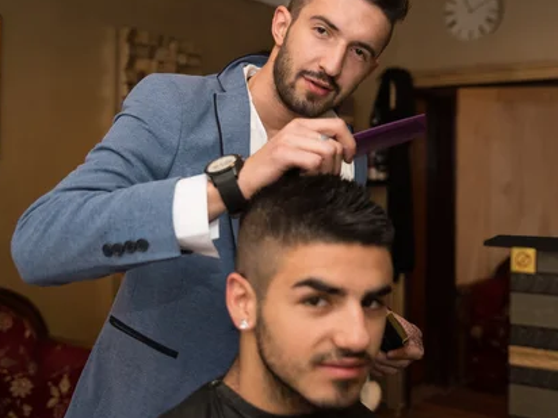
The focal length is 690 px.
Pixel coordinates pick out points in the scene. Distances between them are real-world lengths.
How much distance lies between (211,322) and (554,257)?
137cm

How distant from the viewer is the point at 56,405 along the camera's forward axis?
10.3ft

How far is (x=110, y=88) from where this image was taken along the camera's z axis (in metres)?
3.96

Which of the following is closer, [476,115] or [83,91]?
[83,91]

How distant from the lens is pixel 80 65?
3.85m

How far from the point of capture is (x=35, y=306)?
3603 mm

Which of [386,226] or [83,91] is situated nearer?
[386,226]

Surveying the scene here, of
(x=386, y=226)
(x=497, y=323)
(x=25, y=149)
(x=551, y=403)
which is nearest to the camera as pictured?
(x=386, y=226)

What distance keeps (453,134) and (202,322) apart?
4.67 metres

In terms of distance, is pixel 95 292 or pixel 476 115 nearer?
pixel 95 292

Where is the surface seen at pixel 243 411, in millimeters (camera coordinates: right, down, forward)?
(-57, 325, 1119)

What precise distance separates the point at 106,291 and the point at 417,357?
312cm

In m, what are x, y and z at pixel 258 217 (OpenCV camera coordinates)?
(-0.03, 0.01, 1.02)

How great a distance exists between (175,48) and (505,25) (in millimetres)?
2119

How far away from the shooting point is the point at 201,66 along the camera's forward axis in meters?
4.56

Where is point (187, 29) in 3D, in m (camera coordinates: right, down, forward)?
(-0.59, -1.17, 4.47)

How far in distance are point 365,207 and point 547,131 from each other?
5.19 m

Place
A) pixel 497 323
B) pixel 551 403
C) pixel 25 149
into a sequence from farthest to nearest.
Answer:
pixel 497 323 > pixel 25 149 > pixel 551 403

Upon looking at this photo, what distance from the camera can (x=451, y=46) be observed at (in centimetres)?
463

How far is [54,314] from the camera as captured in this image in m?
3.79

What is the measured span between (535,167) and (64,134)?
391cm

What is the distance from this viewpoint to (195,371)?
1.17 metres

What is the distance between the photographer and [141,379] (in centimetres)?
117
